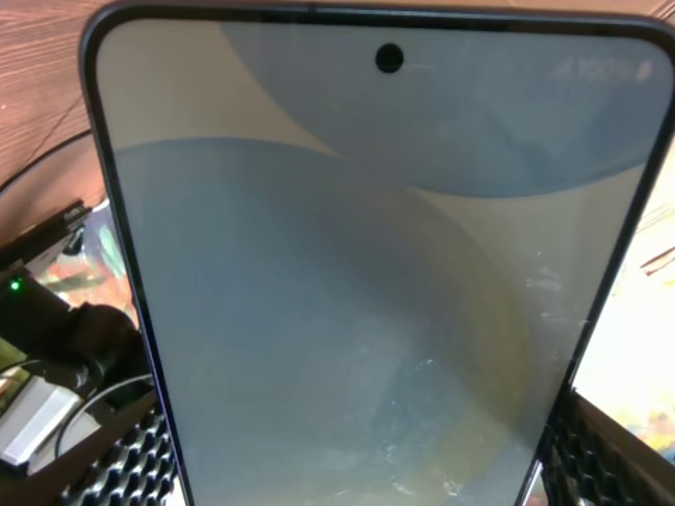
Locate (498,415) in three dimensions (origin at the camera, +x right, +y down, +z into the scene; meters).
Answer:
(0.030, 0.030, 0.083)

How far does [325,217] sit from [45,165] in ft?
1.405

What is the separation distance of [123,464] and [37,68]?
29.3 cm

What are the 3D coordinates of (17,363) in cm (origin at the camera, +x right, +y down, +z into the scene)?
(-32.9, 11.4, 47.3)

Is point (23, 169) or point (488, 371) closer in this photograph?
point (488, 371)

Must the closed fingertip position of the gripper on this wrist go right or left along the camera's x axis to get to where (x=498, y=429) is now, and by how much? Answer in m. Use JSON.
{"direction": "right", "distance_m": 0.029}

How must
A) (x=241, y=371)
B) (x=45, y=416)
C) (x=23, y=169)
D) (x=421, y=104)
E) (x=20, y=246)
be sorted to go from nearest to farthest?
(x=421, y=104) → (x=241, y=371) → (x=23, y=169) → (x=20, y=246) → (x=45, y=416)

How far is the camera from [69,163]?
448 mm

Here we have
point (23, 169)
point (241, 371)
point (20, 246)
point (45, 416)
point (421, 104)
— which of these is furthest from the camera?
point (45, 416)

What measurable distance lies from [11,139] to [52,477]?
1.120 ft

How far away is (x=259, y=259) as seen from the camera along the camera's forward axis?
0.070m

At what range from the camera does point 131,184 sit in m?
0.065

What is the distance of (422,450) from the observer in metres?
0.089

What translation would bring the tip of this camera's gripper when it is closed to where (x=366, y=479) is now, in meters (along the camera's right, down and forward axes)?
(0.005, 0.014, 0.000)

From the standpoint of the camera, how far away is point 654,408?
44.11 inches

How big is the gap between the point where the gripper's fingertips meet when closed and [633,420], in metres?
1.362

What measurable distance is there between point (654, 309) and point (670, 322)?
5.3cm

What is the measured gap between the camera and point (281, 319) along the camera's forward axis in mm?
75

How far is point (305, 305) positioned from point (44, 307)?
0.488 metres

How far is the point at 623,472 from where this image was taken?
0.069 metres

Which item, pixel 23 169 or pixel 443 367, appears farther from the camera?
pixel 23 169

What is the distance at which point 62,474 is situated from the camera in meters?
0.064

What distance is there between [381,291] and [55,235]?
0.557m

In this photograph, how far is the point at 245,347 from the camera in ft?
0.255

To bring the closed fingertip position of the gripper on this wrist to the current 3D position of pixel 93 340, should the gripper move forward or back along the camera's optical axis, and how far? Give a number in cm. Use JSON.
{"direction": "forward", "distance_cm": 36.4}

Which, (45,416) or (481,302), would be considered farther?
(45,416)

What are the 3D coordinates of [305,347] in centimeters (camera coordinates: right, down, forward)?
(-0.5, 1.6, 7.8)
